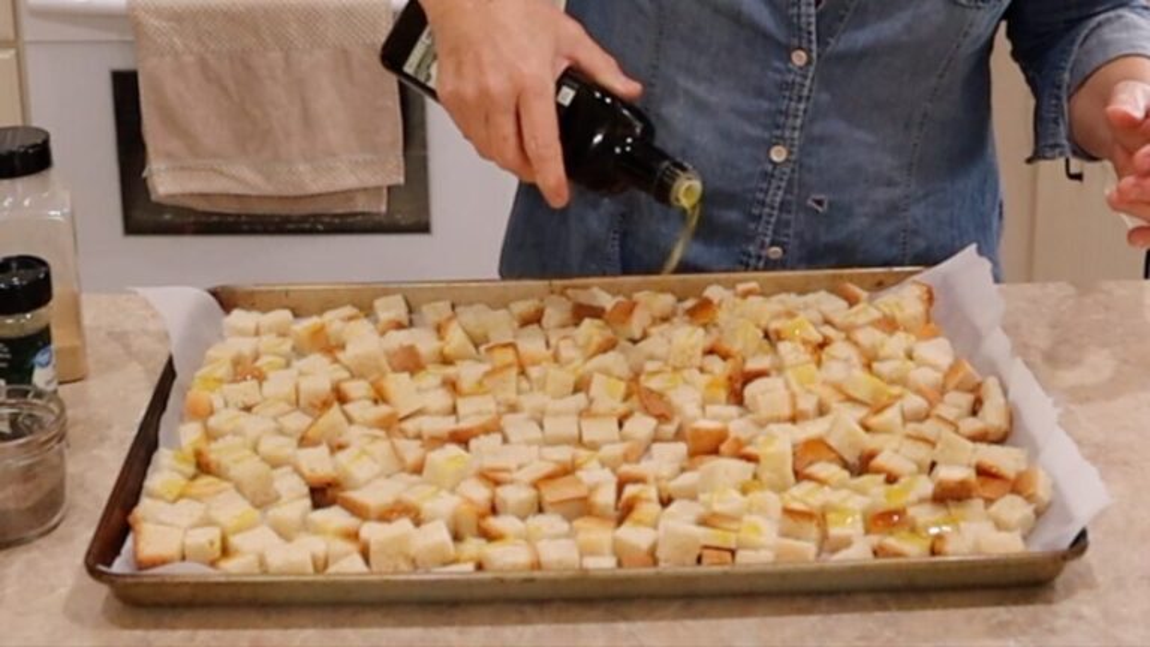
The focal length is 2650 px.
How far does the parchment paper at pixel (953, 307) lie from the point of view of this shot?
4.4 feet
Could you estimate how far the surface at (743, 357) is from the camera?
4.3 feet
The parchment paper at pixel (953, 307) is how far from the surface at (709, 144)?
0.6 feet
